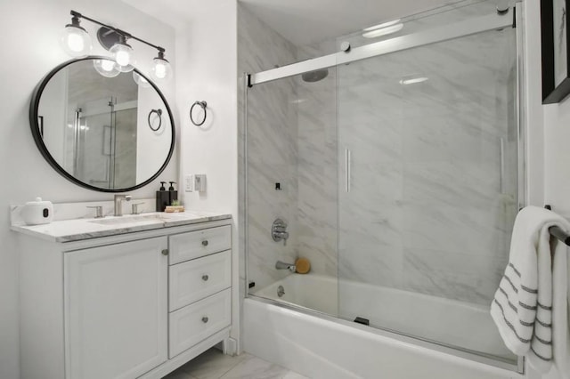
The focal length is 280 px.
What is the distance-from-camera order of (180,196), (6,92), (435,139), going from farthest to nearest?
(180,196) → (435,139) → (6,92)

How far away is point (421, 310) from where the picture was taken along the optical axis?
184cm

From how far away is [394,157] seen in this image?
1.99m

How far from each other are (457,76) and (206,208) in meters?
1.93

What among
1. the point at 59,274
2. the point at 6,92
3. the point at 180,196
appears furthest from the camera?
the point at 180,196

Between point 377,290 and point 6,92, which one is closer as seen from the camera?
point 6,92

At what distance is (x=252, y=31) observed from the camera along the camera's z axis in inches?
80.7

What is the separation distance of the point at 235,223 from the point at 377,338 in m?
1.09

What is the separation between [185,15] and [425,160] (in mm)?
2066

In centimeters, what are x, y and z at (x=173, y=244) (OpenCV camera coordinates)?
(-62, 30, 153)

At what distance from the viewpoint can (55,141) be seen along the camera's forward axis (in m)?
1.60

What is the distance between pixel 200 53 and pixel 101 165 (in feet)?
3.57

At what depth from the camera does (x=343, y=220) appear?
2.16 m

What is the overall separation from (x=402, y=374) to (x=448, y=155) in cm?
133

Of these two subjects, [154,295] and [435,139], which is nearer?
[154,295]

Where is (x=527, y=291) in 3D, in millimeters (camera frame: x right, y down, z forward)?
(603, 253, 685)

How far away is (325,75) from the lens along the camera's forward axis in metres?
2.02

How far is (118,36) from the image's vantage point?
6.14 feet

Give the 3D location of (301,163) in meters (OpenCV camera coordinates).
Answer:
(0.15, -0.24, 2.50)

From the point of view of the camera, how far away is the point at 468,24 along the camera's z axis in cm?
134

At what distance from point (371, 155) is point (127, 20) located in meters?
2.01

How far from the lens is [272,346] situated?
1777 mm

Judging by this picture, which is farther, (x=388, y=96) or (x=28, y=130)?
(x=388, y=96)
